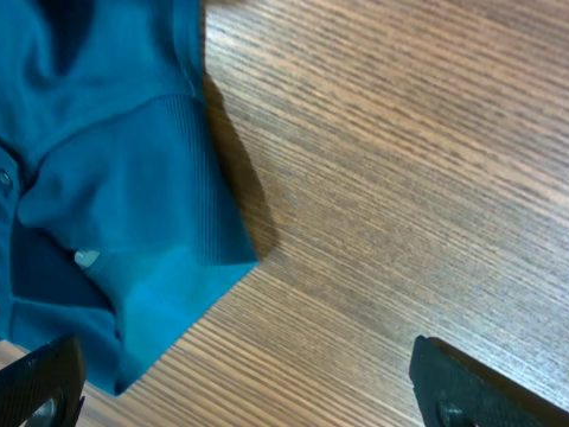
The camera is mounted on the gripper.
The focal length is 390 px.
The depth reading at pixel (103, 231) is 201 millimeters.
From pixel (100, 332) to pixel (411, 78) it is 217 millimeters.
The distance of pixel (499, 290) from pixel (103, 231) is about 193 millimeters.
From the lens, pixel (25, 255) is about 192 millimeters away.
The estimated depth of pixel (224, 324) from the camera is 210 millimeters.
